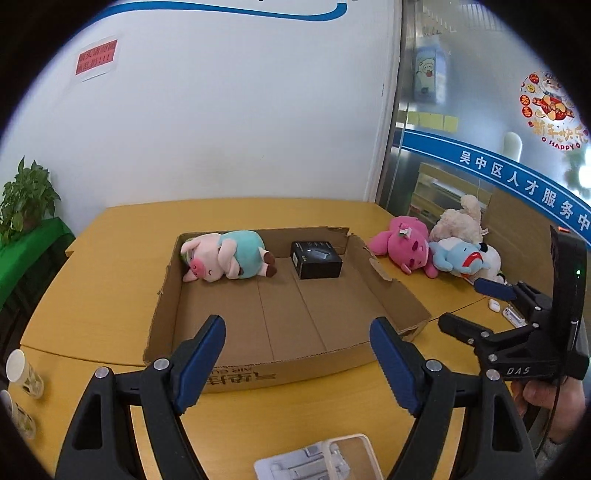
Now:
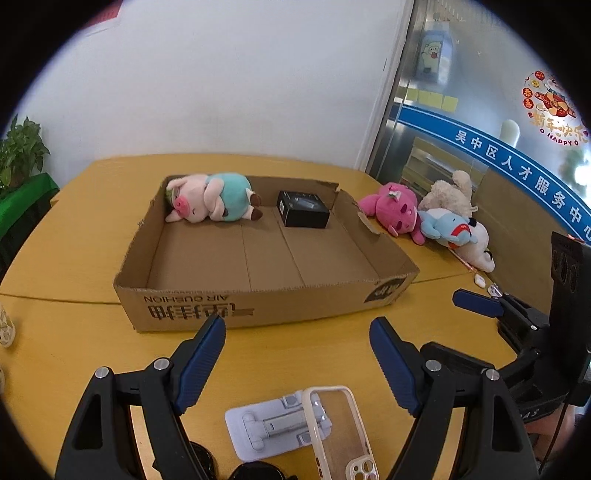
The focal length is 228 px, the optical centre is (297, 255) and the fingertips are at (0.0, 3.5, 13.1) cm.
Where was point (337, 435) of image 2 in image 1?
[355, 476]
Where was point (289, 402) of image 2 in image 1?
[311, 451]
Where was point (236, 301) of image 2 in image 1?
[259, 371]
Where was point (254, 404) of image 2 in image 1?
[280, 455]
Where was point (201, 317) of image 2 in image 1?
[227, 383]
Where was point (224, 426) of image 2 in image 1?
[253, 474]
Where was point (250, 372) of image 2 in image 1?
[275, 426]
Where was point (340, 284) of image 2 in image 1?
[357, 344]
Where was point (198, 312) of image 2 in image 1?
[225, 380]
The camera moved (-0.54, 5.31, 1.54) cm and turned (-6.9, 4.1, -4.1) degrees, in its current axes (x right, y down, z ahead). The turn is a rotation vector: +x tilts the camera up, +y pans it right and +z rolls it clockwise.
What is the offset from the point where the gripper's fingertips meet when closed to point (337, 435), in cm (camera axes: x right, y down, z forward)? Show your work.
In image 1: (355, 476)
Lens distortion: too large to triangulate
Depth ≈ 19.7 cm
Right of the camera ≈ 4.7 cm
Down from the camera ≈ 20.8 cm
From the fingertips = (right, down, depth) - fingertips = (4.7, 20.8, 19.7) - (0.0, 3.5, 13.1) = (4.7, 17.3, 6.6) cm
If I closed now, would that point be between the fingertips? no
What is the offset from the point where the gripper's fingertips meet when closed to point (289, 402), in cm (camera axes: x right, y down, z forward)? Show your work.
In image 1: (311, 451)
Lens distortion: too large to triangulate
Depth ≈ 21.1 cm
Right of the camera ≈ -0.8 cm
Down from the camera ≈ 16.1 cm
From the fingertips = (right, down, depth) - fingertips = (-0.8, 16.1, 21.1) - (0.0, 3.5, 13.1) = (-0.8, 12.6, 8.0) cm
If I closed now, would that point be between the fingertips? no
